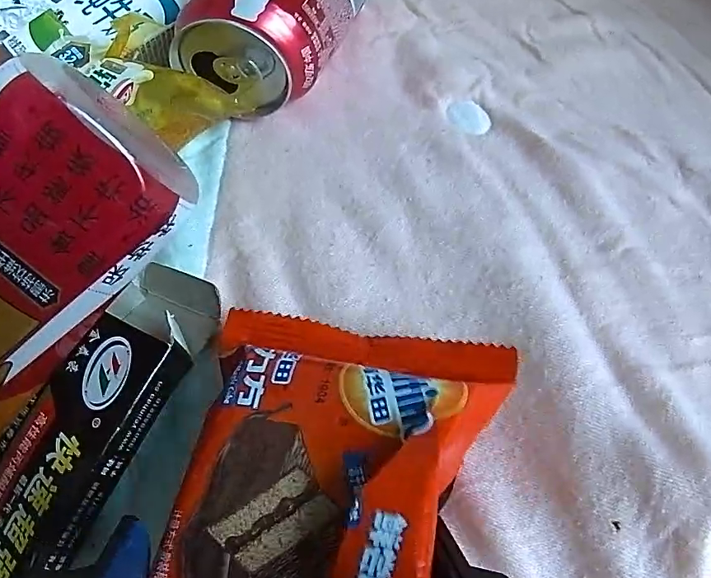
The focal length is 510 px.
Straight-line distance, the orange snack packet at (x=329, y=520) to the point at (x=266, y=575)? Best guess: 1.8 cm.
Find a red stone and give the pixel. I don't see any red stone in this image.
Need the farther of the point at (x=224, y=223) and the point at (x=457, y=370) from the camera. Farther: the point at (x=224, y=223)
